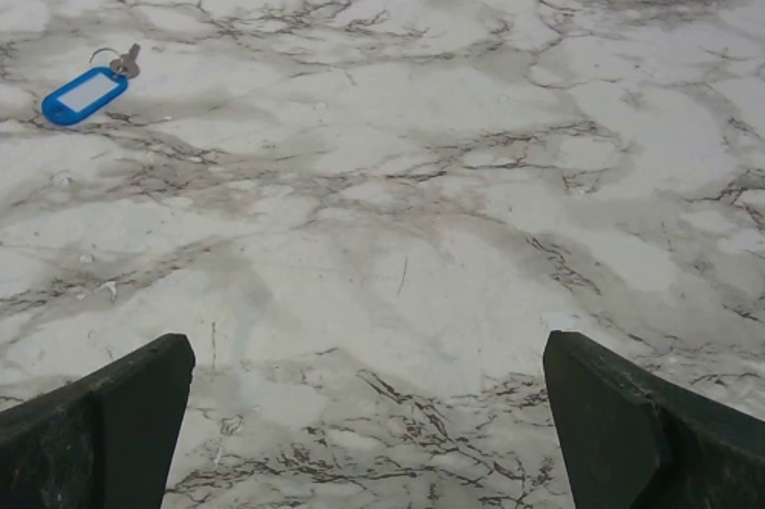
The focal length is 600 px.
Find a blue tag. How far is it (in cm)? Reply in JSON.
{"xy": [97, 87], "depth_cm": 31.8}
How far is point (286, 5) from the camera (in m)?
0.38
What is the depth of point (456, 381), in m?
0.23
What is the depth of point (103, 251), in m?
0.26
